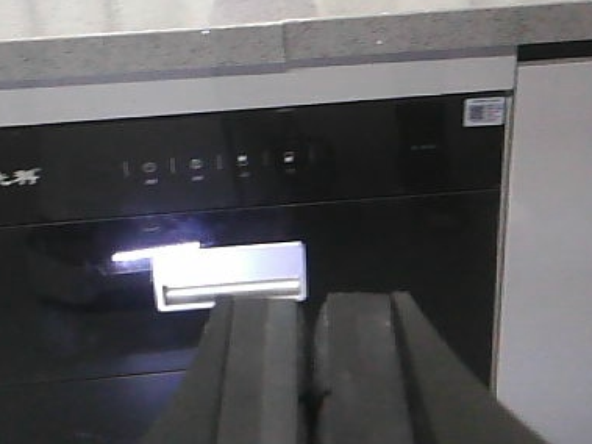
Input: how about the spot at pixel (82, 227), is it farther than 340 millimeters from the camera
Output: yes
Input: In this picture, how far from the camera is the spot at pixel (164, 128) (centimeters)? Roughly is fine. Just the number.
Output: 77
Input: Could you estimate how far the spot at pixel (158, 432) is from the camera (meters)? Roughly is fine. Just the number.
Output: 0.09
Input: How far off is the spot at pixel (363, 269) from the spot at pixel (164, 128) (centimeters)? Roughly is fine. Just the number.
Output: 27
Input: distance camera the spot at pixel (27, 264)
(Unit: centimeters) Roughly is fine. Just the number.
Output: 85
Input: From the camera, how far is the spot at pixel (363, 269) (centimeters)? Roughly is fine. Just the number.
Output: 86
